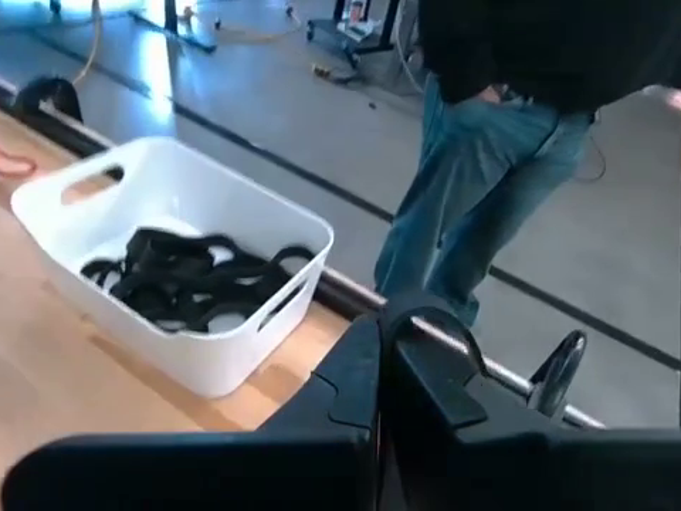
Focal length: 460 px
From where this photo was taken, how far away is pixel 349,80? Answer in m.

3.118

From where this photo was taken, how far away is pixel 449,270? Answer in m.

1.304

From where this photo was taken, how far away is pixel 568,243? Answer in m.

2.129

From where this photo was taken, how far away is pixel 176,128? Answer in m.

2.290

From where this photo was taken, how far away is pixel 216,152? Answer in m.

2.195

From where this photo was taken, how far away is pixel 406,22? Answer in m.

3.018

